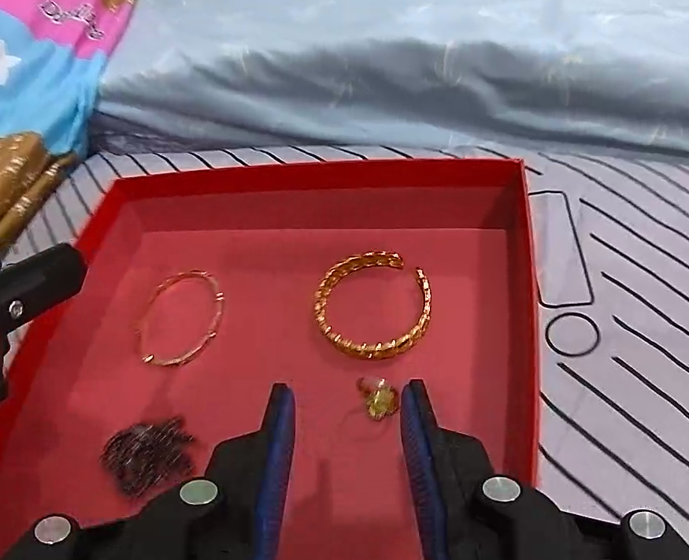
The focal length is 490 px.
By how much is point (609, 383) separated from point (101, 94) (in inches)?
19.55

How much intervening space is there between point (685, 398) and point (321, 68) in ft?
1.108

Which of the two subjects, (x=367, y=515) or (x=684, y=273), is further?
(x=684, y=273)

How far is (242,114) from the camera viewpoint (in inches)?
16.19

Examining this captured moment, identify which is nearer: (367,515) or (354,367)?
(367,515)

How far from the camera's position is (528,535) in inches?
2.51

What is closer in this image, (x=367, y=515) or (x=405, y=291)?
(x=367, y=515)

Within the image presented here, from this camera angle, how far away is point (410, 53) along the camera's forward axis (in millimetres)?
337

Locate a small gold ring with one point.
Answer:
(379, 398)

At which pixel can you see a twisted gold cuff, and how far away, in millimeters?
(375, 313), 236 millimeters

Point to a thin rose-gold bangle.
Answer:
(183, 317)

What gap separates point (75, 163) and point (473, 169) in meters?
0.411

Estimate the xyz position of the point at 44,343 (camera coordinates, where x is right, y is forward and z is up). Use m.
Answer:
(-0.161, 0.226, -0.034)

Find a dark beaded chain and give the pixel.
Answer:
(149, 447)

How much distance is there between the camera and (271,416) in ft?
0.346

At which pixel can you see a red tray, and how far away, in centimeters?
(528, 301), 17.5 centimeters

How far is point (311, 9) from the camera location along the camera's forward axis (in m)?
0.401

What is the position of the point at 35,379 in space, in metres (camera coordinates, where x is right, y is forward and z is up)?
(-0.163, 0.218, -0.052)

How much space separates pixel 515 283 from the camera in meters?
0.218

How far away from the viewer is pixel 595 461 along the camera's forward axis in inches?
6.70

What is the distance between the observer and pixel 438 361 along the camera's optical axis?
8.41 inches

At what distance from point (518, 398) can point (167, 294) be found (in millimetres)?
198
